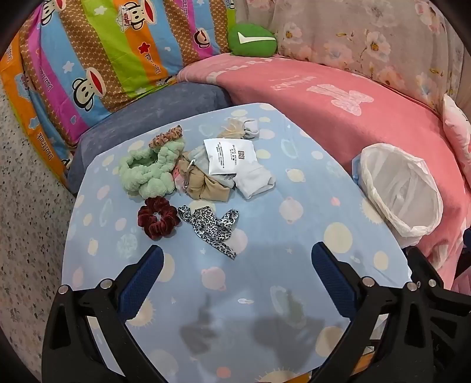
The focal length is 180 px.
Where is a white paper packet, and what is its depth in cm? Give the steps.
Position in the image: (226, 153)
Opposite edges: (229, 138), (232, 173)
Size in pixels = √((232 − 229)² + (173 − 138)²) = 35 px
True size ≈ 6.6 cm
Depth = focal length × true size ÷ size in pixels = 180 × 6.6 ÷ 35 = 33.9 cm
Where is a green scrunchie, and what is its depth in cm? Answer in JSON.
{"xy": [144, 171], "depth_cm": 30.2}
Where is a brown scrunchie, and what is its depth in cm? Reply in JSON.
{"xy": [156, 228], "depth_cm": 27.2}
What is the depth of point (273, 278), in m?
0.226
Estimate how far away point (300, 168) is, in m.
0.349
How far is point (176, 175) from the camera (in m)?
0.338
